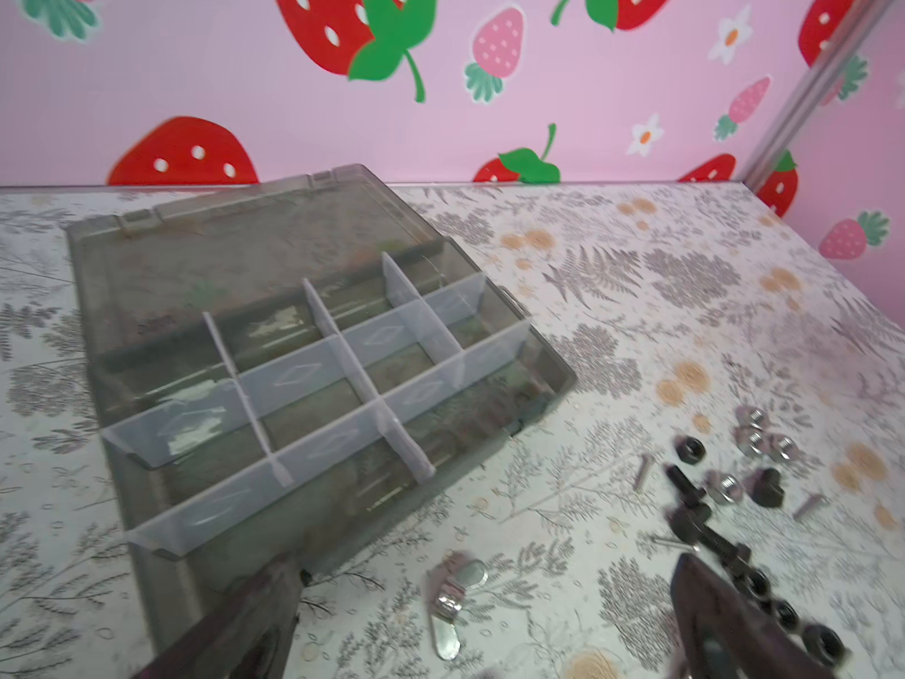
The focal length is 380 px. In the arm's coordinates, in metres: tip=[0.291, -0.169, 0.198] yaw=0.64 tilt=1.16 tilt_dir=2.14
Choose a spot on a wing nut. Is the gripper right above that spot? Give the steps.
Wing nut: pixel (453, 594)
Going straight down, the gripper lands at: (442, 634)
Offset right in the picture ≈ 0.006 m
Offset up in the picture ≈ 0.020 m
Picture right, in the arm's axes = (cos(yaw), sin(yaw)) = (cos(0.64), sin(0.64)) = (0.802, 0.597)
Picture up, in the arm's axes = (-sin(yaw), cos(yaw)) = (-0.597, 0.802)
Move = offset right × picture right + offset up × picture up = 0.006 × (0.802, 0.597) + 0.020 × (-0.597, 0.802) = (-0.007, 0.020) m
Goal = tip + move = (0.291, -0.169) + (-0.007, 0.020) = (0.284, -0.149) m
Distance to move = √((-0.007)² + 0.020²) = 0.021 m
Lined up (within 0.02 m)? 0.021 ≥ 0.02, so no
